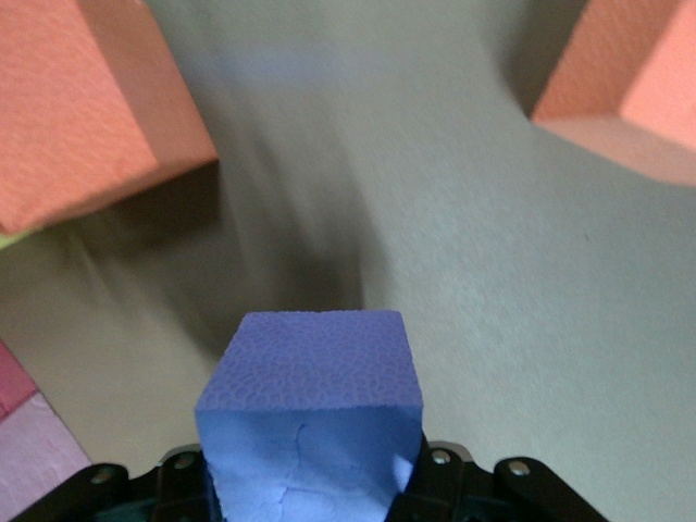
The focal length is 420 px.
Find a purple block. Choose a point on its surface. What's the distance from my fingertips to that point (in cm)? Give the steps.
Where the fingertips would meet: pixel (322, 415), depth ≈ 16.4 cm
Purple block: pixel (310, 407), depth ≈ 10.0 cm
Ahead = object depth - fingertip depth = 10.0 - 16.4 = -6.4 cm
Right of the fingertips ≈ 0.1 cm
Down from the fingertips ≈ -2.6 cm
Distance = √(ahead² + right² + down²) = √((-6.4)² + 0.1² + (-2.6)²) = 6.9 cm
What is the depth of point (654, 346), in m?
0.20
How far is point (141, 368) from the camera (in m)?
0.20
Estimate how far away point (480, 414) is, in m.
0.21
